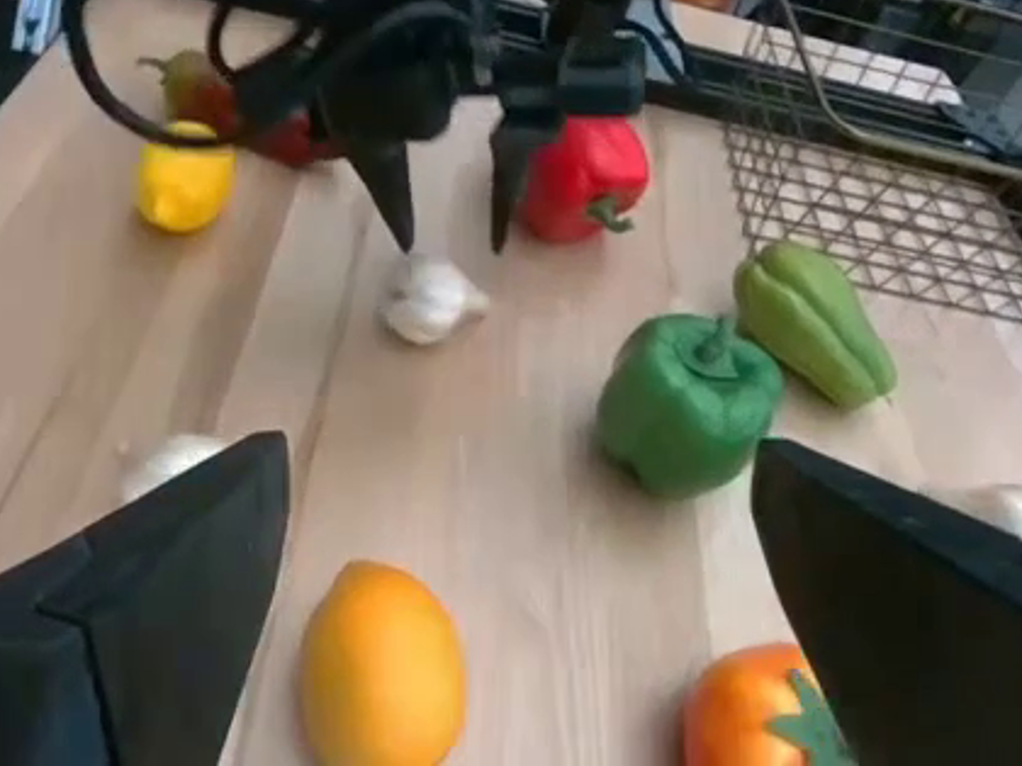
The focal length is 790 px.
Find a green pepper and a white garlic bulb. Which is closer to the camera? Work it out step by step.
Green pepper: at (689, 392), depth ~ 33.8 cm
White garlic bulb: at (436, 302), depth ~ 40.9 cm
Depths: 33.8 < 40.9
Closer: green pepper
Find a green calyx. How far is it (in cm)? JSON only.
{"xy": [809, 728], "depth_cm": 26.8}
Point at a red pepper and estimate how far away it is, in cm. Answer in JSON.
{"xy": [587, 181], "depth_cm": 45.1}
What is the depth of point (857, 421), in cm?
44.9
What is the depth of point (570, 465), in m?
0.390
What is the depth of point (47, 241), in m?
0.412
